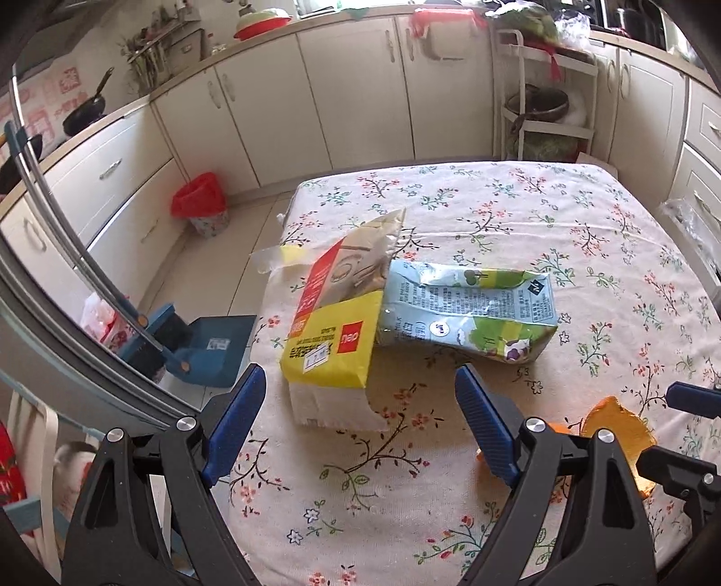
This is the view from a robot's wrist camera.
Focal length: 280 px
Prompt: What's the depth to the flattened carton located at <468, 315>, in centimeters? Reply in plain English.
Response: Along the camera's viewing axis, the flattened carton located at <468, 315> is 14.7 centimeters out.

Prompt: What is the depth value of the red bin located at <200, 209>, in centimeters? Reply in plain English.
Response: The red bin located at <200, 209> sits 102.4 centimeters from the camera.

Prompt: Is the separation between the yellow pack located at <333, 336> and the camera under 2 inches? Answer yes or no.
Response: no

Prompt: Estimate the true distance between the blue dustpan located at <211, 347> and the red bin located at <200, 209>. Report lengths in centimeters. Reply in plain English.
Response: The direct distance between the blue dustpan located at <211, 347> and the red bin located at <200, 209> works out to 65.8 centimeters.

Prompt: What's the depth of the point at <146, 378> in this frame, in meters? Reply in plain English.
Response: Looking through the camera, the point at <146, 378> is about 0.381 meters away.

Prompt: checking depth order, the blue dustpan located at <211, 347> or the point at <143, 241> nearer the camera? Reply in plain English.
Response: From the camera's viewpoint, the closer of the blue dustpan located at <211, 347> and the point at <143, 241> is the blue dustpan located at <211, 347>.

